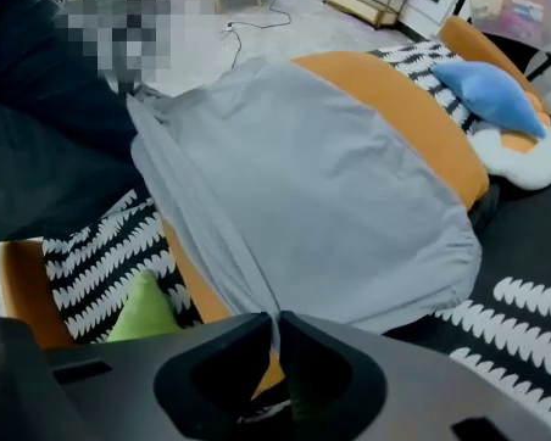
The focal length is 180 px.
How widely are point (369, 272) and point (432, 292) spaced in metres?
0.067

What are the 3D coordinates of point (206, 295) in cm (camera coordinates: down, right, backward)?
(8.2, -7.5, -18.5)

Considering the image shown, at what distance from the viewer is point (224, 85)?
20.1 cm

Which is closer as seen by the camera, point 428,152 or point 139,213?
point 428,152

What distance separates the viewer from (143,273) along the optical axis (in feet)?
0.900

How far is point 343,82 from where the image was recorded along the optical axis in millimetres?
241

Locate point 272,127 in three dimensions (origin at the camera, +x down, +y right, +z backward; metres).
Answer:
(-0.101, -0.004, -0.185)

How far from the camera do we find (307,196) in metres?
0.162

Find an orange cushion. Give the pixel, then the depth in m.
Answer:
(445, 160), 0.213 m

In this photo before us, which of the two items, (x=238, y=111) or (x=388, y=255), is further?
(x=238, y=111)

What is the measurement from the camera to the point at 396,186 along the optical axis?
0.534ft

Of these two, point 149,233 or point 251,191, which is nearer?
point 251,191

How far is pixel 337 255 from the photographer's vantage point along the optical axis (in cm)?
15.2

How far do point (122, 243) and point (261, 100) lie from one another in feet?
1.197

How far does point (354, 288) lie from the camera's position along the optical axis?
14.3cm

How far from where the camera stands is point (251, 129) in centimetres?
18.9

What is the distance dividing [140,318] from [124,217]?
8.36 inches

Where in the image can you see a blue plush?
[494, 99]

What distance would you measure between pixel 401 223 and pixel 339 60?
1.030ft
